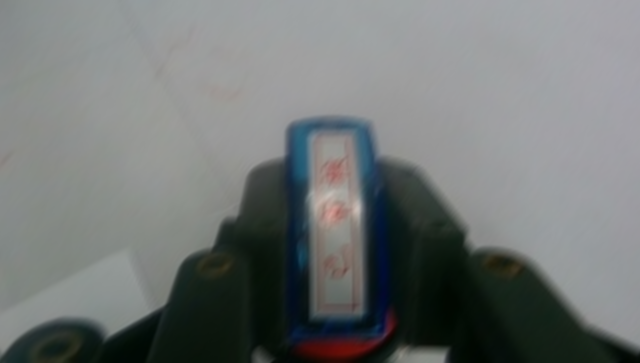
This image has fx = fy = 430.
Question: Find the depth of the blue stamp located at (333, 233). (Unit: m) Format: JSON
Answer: {"estimate_m": 0.086}

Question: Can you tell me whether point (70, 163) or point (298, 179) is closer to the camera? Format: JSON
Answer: {"estimate": "point (298, 179)"}

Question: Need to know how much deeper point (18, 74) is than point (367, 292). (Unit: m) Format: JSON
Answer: {"estimate_m": 0.117}

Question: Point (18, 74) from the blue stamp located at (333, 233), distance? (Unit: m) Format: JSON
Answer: {"estimate_m": 0.201}

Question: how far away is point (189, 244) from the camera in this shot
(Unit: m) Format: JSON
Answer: {"estimate_m": 0.170}

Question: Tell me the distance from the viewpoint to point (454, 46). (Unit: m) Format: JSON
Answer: {"estimate_m": 0.216}

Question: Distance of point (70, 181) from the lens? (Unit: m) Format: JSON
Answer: {"estimate_m": 0.179}

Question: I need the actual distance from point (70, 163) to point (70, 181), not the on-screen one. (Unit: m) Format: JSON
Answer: {"estimate_m": 0.009}

